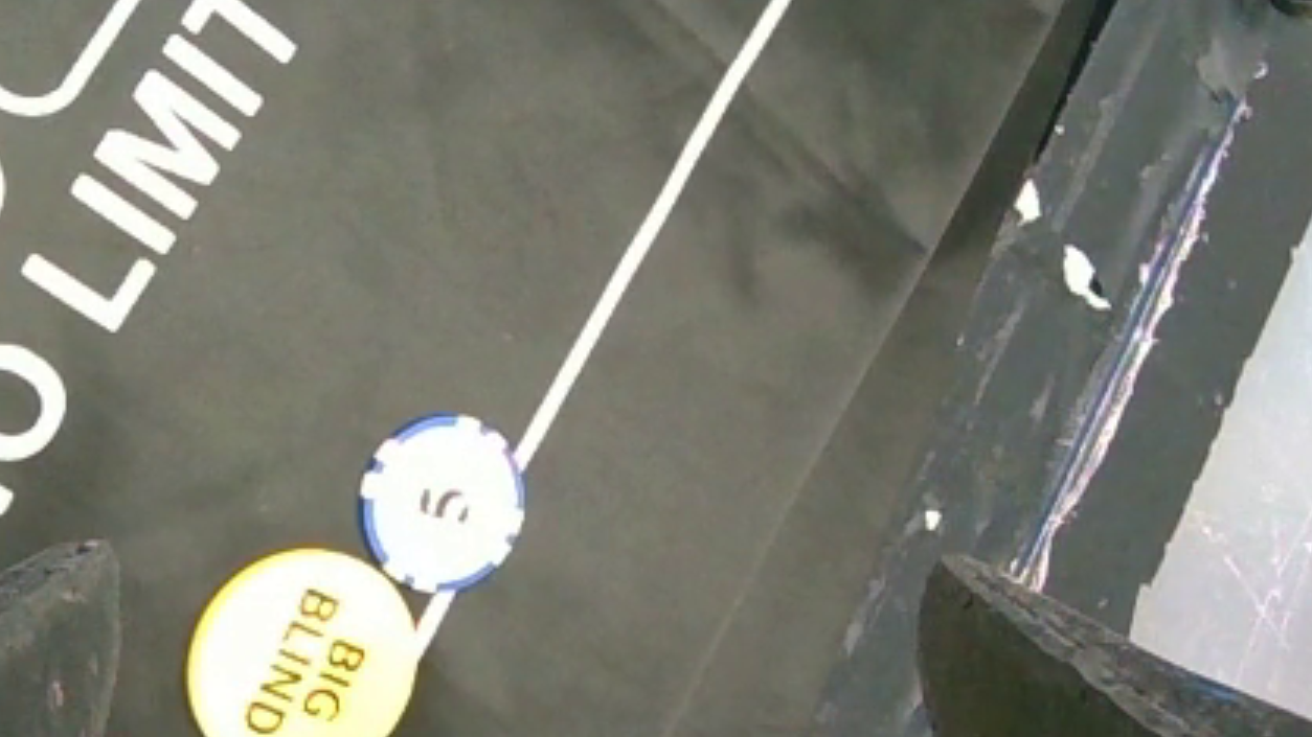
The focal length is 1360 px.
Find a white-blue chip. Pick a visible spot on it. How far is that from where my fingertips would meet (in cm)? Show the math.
Where the fingertips would meet: at (511, 579), depth ≈ 14.9 cm
White-blue chip: at (444, 481), depth ≈ 30.6 cm
Ahead = object depth - fingertip depth = 30.6 - 14.9 = 15.7 cm
Right of the fingertips ≈ -1.8 cm
Down from the fingertips ≈ -0.3 cm
Straight-line distance = √(ahead² + right² + down²) = √(15.7² + (-1.8)² + (-0.3)²) = 15.8 cm
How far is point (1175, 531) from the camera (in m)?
0.437
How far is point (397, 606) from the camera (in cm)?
30.2
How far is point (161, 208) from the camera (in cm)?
27.0
